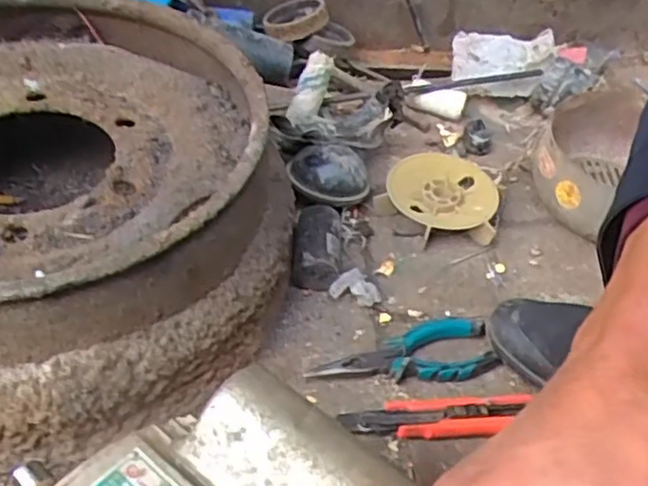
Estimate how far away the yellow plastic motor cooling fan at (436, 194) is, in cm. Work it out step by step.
Edge pixels: (372, 199), (500, 199)
Physical span across the view ~ 13.1 cm
Span in pixels = 500 - 372 = 128 px
Focal length ~ 680 px
Depth = focal length * physical span / span in pixels = 680 * 13.1 / 128 = 69.6 cm
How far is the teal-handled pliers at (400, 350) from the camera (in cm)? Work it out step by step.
Edge pixels: (311, 368), (498, 365)
Physical span across the view ~ 15.6 cm
Span in pixels = sqrt((498 - 311)**2 + (368 - 365)**2) = 187 px
Depth = focal length * physical span / span in pixels = 680 * 15.6 / 187 = 56.7 cm
